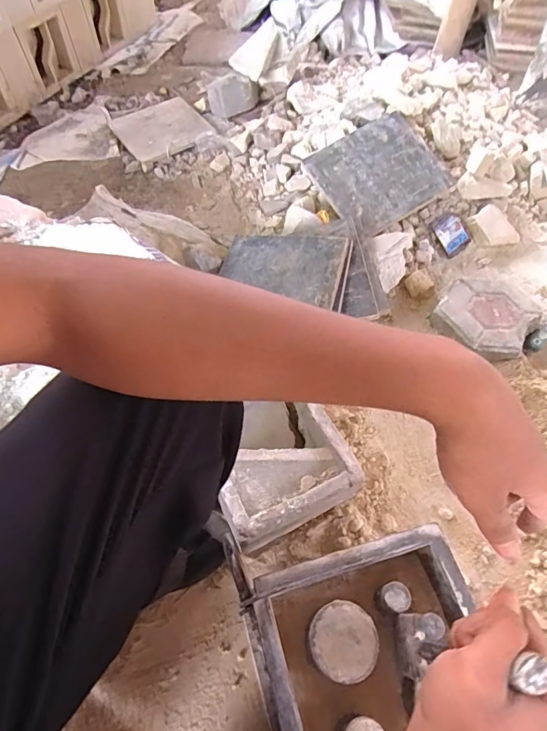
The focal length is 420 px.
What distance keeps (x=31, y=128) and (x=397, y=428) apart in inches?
53.61

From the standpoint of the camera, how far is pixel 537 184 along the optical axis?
1.047 meters

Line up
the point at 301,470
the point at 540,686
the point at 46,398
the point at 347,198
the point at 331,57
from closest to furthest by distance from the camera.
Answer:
1. the point at 540,686
2. the point at 46,398
3. the point at 301,470
4. the point at 347,198
5. the point at 331,57

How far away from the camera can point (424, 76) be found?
1.194 m

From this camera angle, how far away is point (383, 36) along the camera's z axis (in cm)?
151.8

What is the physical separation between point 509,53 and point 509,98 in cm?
23.5

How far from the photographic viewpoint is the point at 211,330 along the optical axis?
0.226m

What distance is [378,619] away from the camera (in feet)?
1.699

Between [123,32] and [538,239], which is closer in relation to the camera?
[538,239]

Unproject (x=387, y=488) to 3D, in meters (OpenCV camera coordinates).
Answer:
(0.183, 0.197, 0.678)

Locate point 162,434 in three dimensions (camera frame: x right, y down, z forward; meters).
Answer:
(-0.076, 0.047, 0.289)

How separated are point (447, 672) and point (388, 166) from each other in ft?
3.180

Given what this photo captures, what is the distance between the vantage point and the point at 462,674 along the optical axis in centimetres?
24.6

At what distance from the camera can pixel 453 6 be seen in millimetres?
1327

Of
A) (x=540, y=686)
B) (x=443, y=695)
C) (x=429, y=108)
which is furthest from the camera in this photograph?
(x=429, y=108)

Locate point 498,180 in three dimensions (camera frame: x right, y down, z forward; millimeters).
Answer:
(544, -446, 1023)

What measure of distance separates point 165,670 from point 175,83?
1678 millimetres

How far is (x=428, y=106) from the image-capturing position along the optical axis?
1.119 m

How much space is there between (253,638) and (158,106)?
1.355 meters

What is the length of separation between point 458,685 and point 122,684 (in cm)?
47.1

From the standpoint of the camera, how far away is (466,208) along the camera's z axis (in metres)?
1.012

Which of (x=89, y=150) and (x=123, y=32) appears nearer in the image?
(x=89, y=150)

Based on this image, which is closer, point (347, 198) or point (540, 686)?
point (540, 686)
